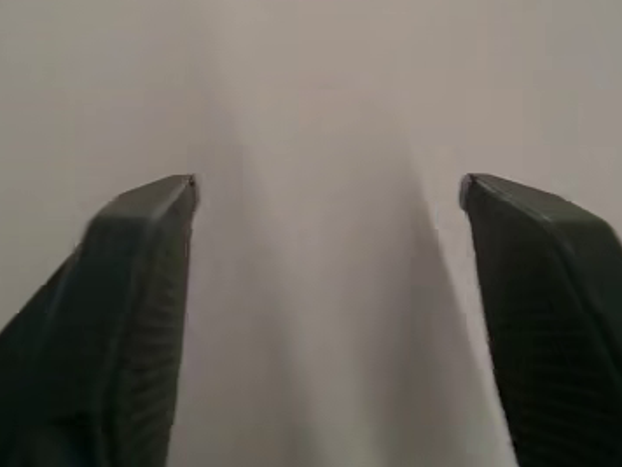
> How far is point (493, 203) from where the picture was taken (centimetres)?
9.0
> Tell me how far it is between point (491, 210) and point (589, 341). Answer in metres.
0.029
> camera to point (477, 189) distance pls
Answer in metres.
0.097
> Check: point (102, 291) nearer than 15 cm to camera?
yes
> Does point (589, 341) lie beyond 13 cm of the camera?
no
